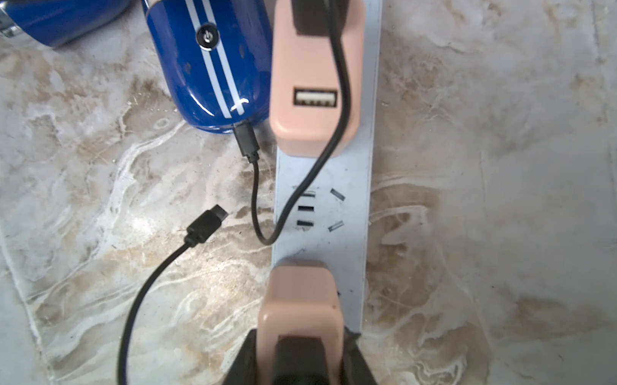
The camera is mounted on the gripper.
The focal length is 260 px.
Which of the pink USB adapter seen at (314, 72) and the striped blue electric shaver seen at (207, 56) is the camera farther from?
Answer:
striped blue electric shaver
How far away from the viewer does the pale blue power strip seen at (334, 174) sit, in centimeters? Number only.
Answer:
11.3
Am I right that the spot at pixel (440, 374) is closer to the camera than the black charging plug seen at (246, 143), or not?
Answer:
Nope.
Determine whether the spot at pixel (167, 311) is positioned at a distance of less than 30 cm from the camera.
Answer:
Yep.
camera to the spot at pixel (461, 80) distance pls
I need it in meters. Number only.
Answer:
0.146
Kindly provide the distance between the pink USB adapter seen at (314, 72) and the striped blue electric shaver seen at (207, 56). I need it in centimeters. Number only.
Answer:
6.0
